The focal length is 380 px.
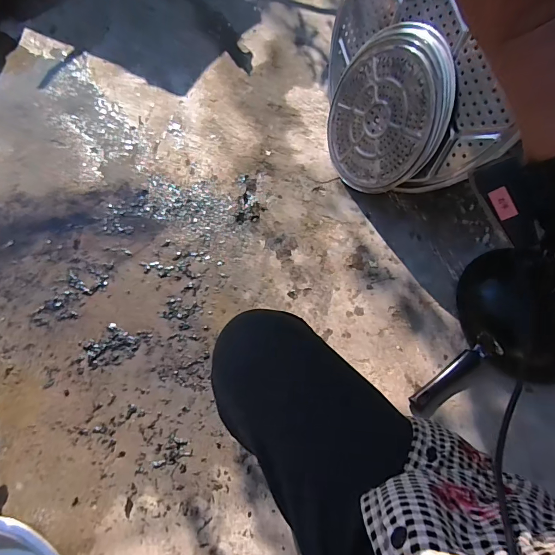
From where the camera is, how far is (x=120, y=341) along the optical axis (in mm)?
835

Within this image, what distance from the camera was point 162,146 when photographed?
1032 millimetres

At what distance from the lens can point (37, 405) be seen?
78.2 cm

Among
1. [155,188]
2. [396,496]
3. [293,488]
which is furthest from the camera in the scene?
[155,188]

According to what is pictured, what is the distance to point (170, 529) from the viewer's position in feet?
2.326

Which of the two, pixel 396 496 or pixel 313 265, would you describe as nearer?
pixel 396 496

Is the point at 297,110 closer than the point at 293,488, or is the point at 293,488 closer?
the point at 293,488

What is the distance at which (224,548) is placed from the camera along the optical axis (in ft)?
2.303

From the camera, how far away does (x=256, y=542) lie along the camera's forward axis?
708 mm

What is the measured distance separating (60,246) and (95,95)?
0.485 meters

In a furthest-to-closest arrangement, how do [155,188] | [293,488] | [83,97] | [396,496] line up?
1. [83,97]
2. [155,188]
3. [293,488]
4. [396,496]

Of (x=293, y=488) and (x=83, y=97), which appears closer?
(x=293, y=488)

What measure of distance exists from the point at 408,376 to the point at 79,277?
2.561ft

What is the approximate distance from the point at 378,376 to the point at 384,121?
0.578m

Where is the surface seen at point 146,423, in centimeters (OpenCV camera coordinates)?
(-26.7, 29.8, 77.6)

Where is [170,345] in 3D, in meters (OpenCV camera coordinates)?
(-0.235, 0.151, 0.838)

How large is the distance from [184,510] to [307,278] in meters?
0.537

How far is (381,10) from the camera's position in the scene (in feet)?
2.895

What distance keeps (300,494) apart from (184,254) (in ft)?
2.145

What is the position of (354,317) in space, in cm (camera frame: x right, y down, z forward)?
(17.6, 9.0, 87.0)

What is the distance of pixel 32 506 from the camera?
2.347 ft

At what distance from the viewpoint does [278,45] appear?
118.6 cm

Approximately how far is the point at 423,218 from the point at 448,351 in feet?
1.155
